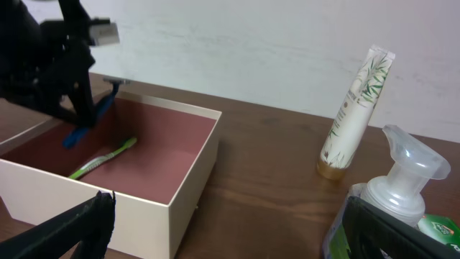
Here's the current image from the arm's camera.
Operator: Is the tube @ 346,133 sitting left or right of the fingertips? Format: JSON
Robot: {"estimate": "right"}
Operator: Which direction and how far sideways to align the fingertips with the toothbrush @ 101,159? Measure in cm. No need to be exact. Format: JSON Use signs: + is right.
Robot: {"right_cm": -19}
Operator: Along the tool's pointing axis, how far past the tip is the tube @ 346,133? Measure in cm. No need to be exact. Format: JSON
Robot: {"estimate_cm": 23}
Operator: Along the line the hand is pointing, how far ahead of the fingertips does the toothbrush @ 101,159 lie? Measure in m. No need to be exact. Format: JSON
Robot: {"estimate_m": 0.22}
